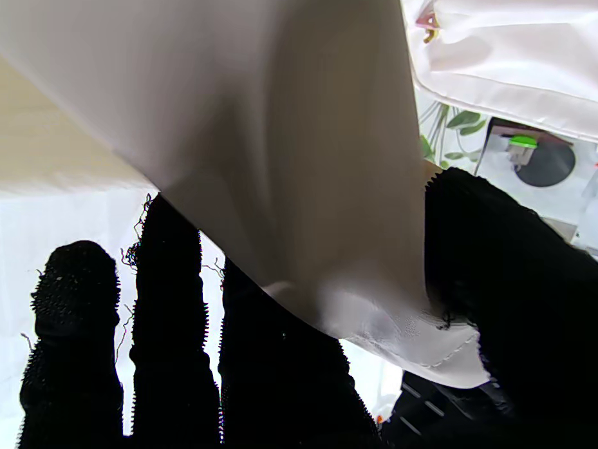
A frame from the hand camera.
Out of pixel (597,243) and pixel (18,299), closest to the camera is pixel (18,299).
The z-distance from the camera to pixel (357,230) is 8.2 centimeters.
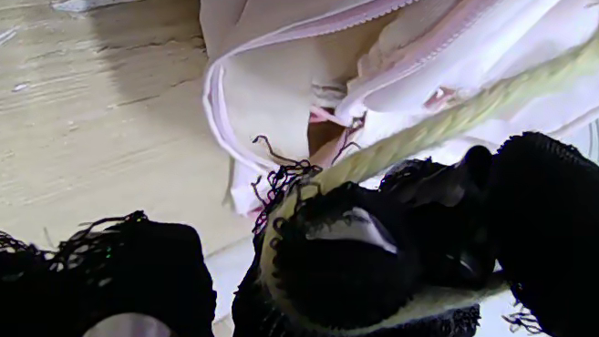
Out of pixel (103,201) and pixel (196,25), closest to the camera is pixel (196,25).
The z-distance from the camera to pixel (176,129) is 25.9 centimeters.
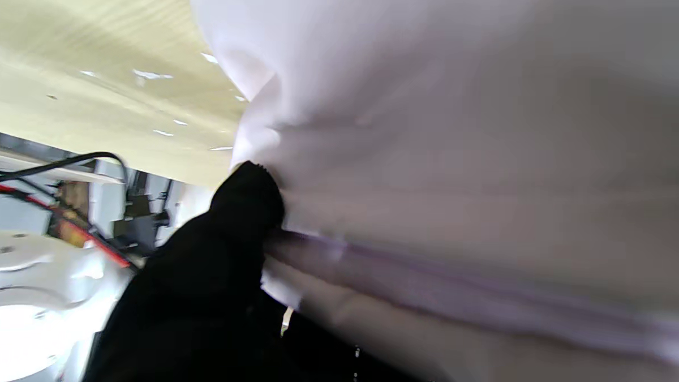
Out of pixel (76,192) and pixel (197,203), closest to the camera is pixel (197,203).
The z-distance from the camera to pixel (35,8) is 18.1 centimeters.
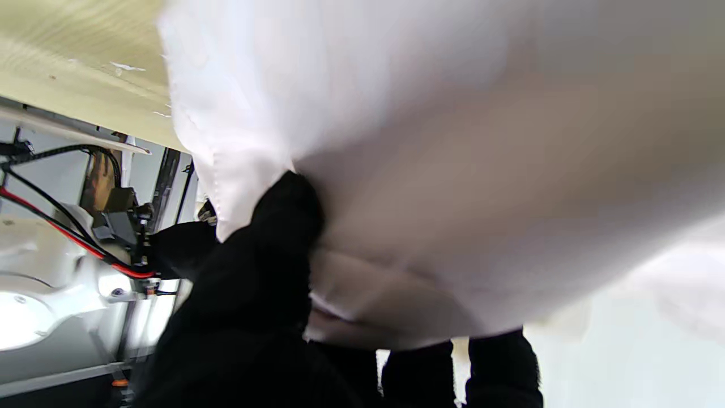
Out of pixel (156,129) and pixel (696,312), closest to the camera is pixel (696,312).
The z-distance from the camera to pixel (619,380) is 42.2 centimeters.
